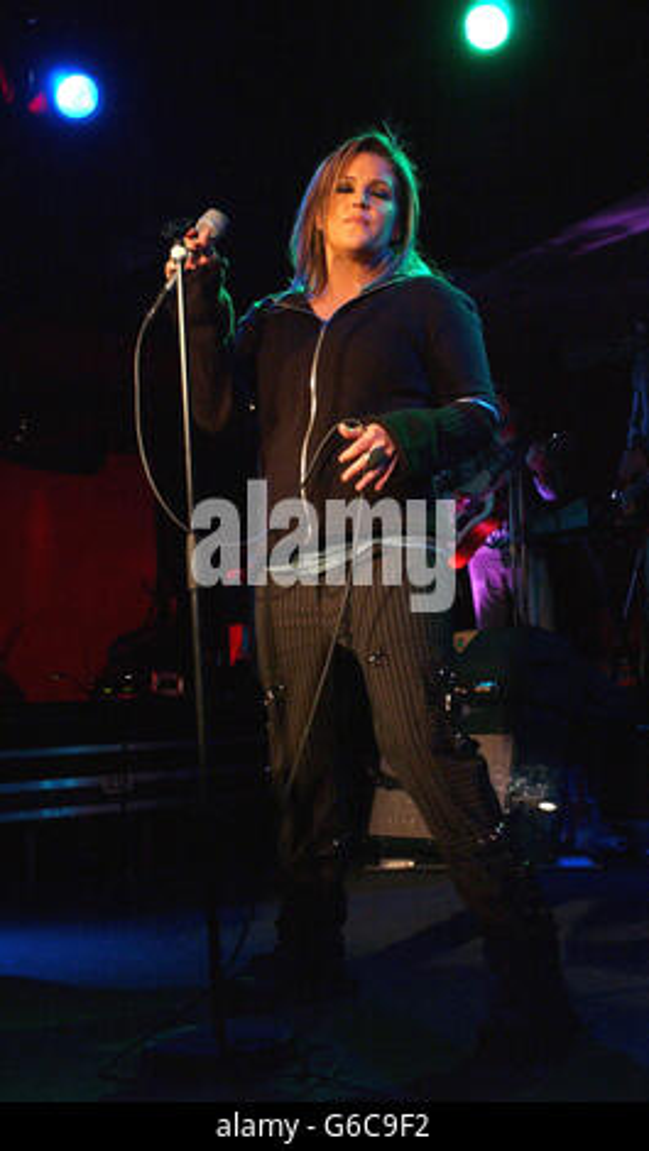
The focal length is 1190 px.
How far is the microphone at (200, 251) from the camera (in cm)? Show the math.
Opposite edges: (227, 216), (166, 282)
Physical span across the line of sight: about 17.1 cm
Span in the image = sqrt((227 - 166)^2 + (282 - 216)^2) = 90 px
Distance = focal length * physical span / span in the image = 1190 * 17.1 / 90 = 226.1 cm
